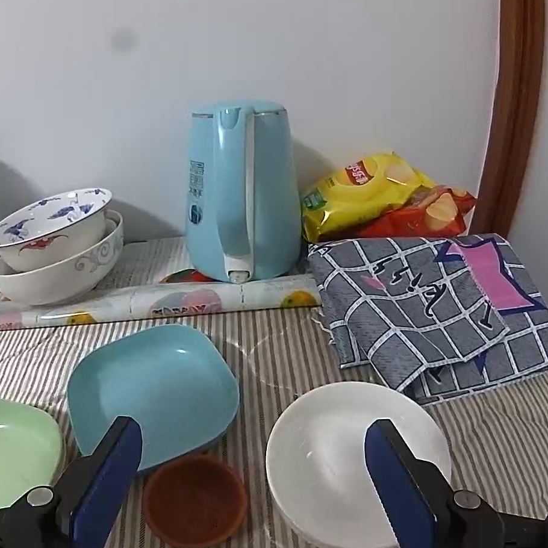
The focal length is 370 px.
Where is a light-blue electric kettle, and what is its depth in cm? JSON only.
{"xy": [240, 194], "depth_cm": 31.1}
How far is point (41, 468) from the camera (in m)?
0.25
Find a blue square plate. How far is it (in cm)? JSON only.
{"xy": [153, 389], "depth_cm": 32.2}
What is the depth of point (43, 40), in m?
0.33
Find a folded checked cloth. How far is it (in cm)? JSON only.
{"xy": [433, 308], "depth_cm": 34.2}
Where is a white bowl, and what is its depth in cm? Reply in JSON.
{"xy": [324, 459], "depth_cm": 25.1}
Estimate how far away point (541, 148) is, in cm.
39.1
